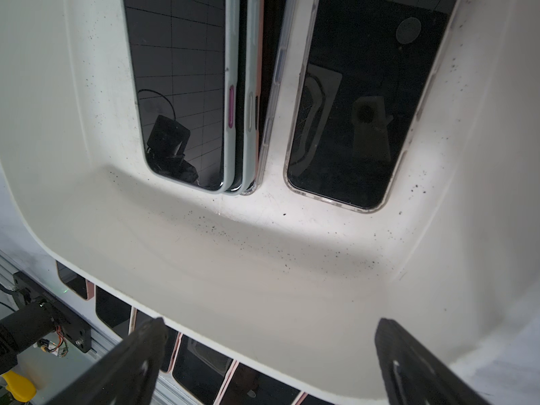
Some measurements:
- the top phone at <183, 34> left-right relation to gripper: Left
- Camera frame vertical offset sign from the gripper's centerline for the top phone at <183, 34>: Up
- forward gripper travel left to the top phone at <183, 34>: 9 cm
